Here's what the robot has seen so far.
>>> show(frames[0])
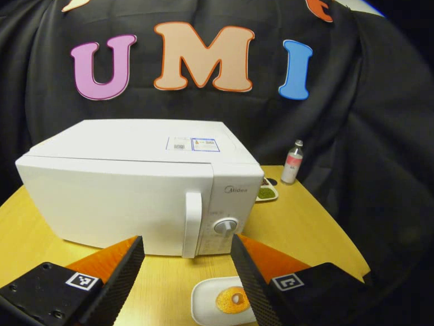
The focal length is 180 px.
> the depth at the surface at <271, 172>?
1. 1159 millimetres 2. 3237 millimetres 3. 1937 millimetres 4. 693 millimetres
4.
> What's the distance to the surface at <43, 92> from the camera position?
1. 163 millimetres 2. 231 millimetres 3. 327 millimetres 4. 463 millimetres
4.
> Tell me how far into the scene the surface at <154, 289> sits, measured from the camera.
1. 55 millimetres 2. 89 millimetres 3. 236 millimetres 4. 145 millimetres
3.
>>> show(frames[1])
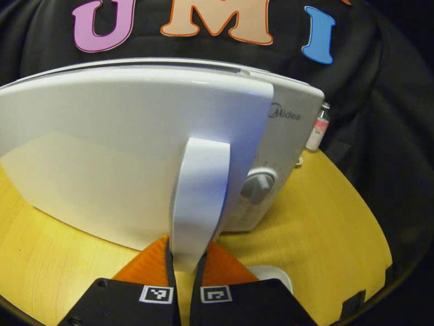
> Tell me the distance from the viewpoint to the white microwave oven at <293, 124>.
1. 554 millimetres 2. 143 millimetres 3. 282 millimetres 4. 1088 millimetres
2.
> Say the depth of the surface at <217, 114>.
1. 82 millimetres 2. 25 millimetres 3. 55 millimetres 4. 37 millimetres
1.
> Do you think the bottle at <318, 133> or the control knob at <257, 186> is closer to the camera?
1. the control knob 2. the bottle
1.
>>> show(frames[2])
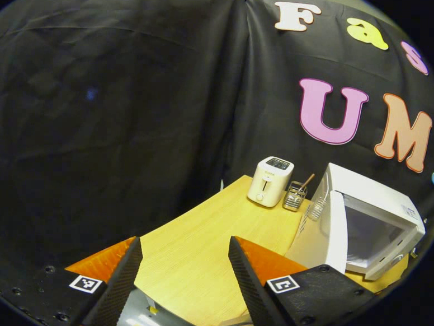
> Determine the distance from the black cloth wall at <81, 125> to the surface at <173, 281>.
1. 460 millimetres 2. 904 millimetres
1.
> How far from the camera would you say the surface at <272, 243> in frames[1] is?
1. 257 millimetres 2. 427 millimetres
1.
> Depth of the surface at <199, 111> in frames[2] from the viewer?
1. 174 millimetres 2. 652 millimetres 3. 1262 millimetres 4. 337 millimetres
2.
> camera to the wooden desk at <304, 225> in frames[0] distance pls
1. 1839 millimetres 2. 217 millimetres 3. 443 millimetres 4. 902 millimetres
3.
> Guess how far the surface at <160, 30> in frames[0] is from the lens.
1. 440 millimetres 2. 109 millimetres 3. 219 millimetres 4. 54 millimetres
1.
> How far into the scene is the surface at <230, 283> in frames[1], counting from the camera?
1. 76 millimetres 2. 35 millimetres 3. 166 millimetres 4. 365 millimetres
1.
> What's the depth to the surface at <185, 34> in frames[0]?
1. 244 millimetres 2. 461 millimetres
2.
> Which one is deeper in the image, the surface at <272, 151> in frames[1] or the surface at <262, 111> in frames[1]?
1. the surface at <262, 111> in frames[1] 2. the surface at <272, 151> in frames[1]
2.
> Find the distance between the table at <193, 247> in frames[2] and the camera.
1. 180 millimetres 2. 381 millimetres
2.
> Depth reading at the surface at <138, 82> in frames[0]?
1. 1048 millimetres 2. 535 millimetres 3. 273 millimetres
2.
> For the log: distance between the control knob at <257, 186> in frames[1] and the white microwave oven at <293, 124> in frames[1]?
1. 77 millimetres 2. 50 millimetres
1.
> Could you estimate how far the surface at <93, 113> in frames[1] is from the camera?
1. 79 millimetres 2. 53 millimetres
1.
